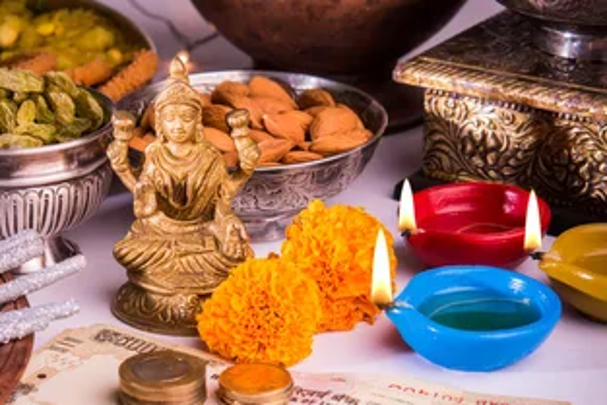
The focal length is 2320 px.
Between the silver bowl at (286, 177) and the brass lakshmi statue at (179, 212), how far is it?
A. 2.4 centimetres B. 1.1 centimetres C. 5.0 centimetres D. 10.4 centimetres
C.
how long is the thing, the brass lakshmi statue
A. 9.2 centimetres B. 17.4 centimetres
A.
Sanity check: how long is the silver bowl at (286, 177) really?
A. 8.9 centimetres B. 6.0 centimetres C. 13.4 centimetres
A.
